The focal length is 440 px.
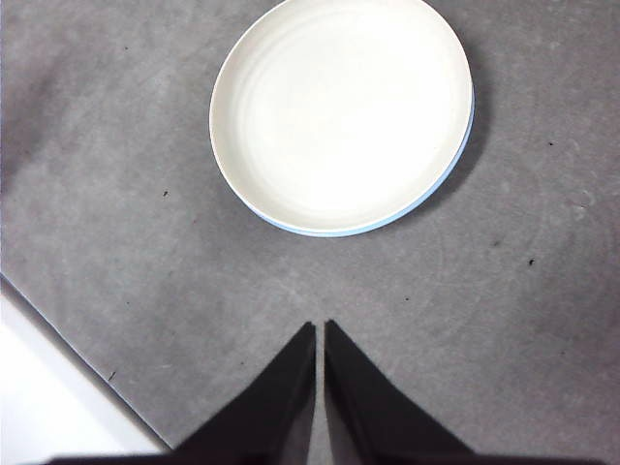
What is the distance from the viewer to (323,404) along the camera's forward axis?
0.30m

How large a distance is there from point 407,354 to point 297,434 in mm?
224

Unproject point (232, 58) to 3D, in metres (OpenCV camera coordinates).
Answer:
(-0.073, -0.148, 0.374)

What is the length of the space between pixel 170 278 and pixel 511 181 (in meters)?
0.28

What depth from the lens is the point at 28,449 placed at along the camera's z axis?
0.36 metres

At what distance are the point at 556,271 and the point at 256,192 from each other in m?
0.22

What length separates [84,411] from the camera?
355 millimetres

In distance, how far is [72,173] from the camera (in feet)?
1.42

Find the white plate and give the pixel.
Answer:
(339,110)

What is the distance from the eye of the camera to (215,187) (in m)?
0.38

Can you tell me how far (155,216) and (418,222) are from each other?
0.23 meters

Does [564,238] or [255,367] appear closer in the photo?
[564,238]

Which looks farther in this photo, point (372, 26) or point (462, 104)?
point (372, 26)

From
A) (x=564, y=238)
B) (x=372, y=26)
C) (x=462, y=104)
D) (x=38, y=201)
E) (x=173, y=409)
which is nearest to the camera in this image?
(x=564, y=238)

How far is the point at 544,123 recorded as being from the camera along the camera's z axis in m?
0.32

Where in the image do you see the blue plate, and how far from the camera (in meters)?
(426,194), 0.299 meters

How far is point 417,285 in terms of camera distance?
0.31 m

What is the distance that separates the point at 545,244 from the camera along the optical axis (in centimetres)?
29.2

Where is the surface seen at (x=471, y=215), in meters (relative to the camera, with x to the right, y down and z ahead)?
(0.109, -0.011, 0.312)
